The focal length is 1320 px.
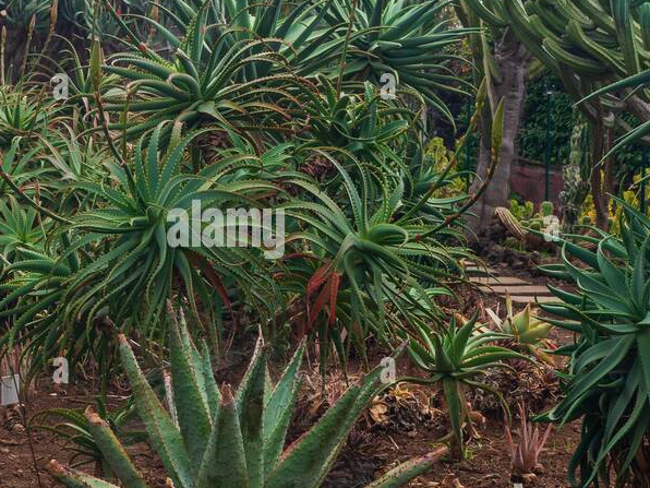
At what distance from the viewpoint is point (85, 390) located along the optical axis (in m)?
7.35

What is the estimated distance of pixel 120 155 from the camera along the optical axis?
568cm

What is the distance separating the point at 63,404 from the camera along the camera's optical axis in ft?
23.4

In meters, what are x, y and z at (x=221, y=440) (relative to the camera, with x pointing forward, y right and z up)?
(3.82, -0.30, -0.57)

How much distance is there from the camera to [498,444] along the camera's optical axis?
6621 mm

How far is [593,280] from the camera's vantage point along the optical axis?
528 cm

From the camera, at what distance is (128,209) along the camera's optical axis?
5.08 m

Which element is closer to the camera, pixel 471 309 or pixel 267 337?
pixel 267 337

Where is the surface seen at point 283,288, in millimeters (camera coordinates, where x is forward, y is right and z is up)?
(5499, -176, -186)

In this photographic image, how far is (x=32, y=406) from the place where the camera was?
23.3 feet

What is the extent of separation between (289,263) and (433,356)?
90 cm

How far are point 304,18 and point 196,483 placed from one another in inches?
125

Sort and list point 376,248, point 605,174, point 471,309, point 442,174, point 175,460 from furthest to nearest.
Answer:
point 605,174
point 471,309
point 442,174
point 376,248
point 175,460

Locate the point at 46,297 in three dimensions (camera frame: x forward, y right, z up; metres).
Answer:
(5.39, -1.15, -0.22)

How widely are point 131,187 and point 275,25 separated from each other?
5.10ft

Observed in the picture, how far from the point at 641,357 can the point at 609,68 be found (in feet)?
11.0

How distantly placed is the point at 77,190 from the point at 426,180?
165cm

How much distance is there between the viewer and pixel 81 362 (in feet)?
18.0

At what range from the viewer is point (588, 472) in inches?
214

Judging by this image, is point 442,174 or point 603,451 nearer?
point 603,451

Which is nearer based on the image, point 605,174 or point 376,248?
point 376,248

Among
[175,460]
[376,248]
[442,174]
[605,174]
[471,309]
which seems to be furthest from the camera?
[605,174]

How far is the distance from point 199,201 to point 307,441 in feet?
4.57
